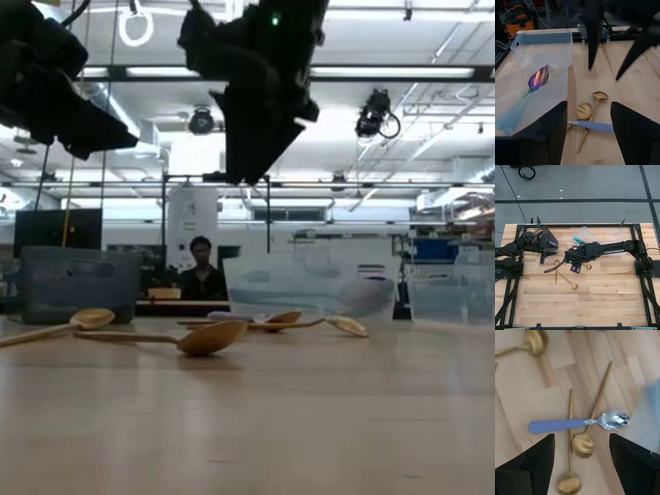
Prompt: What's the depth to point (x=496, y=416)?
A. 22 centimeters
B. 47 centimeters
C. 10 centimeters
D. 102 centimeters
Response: A. 22 centimeters

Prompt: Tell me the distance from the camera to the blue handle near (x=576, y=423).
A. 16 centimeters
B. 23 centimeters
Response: B. 23 centimeters

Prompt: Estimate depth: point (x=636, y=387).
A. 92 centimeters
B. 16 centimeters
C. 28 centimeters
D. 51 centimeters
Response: C. 28 centimeters

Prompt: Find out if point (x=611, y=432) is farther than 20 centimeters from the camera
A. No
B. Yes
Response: B. Yes

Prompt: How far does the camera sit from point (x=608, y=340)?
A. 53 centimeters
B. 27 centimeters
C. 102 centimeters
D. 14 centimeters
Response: B. 27 centimeters

